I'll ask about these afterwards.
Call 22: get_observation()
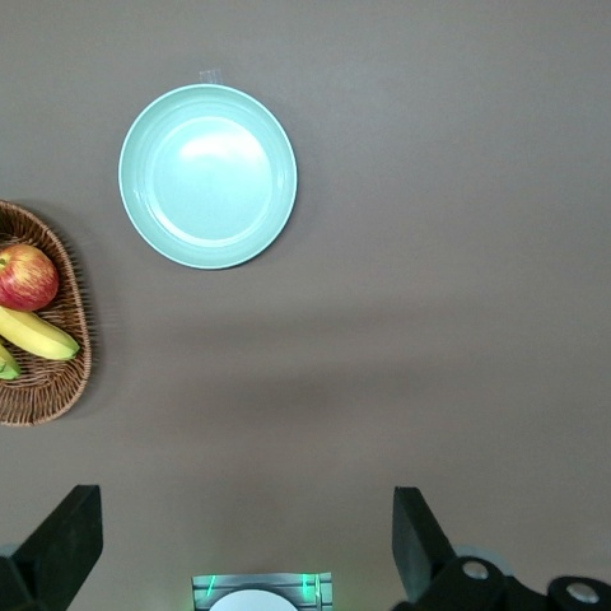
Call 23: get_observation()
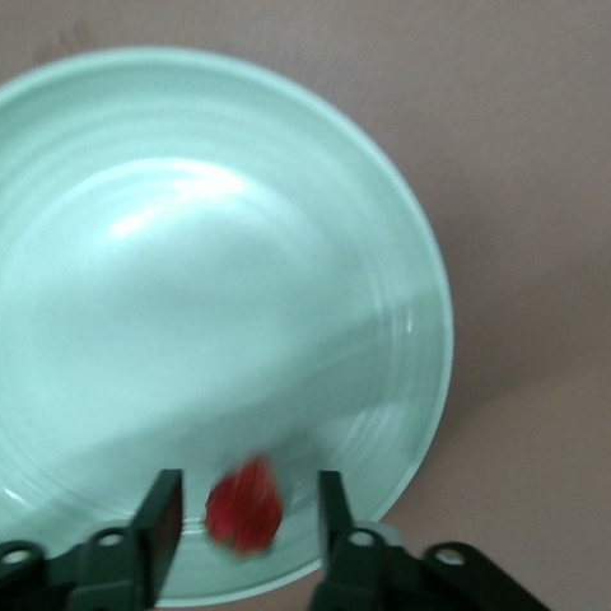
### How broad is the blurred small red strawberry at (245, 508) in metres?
0.029m.

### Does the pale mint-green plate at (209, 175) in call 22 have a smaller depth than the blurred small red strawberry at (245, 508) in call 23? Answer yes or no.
No.

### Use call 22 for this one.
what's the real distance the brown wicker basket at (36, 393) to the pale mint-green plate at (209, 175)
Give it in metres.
0.349m.

